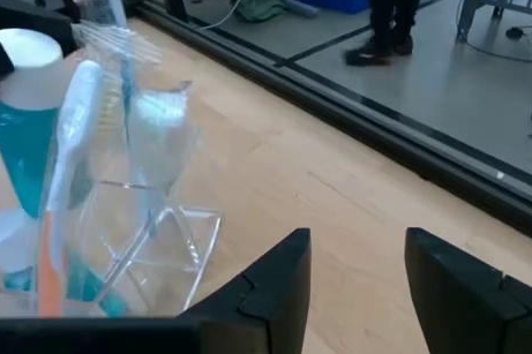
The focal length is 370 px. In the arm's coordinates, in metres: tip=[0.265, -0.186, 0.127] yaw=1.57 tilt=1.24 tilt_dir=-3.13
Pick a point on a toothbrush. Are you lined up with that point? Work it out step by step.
Toothbrush: pixel (77, 117)
Where the gripper would land if lowered vertically: below the image
Offset right in the image ≈ -0.092 m
Offset up in the image ≈ 0.037 m
Image right, in the arm's axes = (cos(yaw), sin(yaw)) = (cos(1.57), sin(1.57)) = (0.001, 1.000)
Image up, in the arm's axes = (-sin(yaw), cos(yaw)) = (-1.000, 0.001)
Move = offset right × image right + offset up × image up = -0.092 × (0.001, 1.000) + 0.037 × (-1.000, 0.001) = (-0.037, -0.092) m
Goal = tip + move = (0.265, -0.186) + (-0.037, -0.092) = (0.228, -0.278) m
Distance to move = √((-0.037)² + (-0.092)²) = 0.099 m
Lined up (within 0.02 m)? 0.099 ≥ 0.02, so no
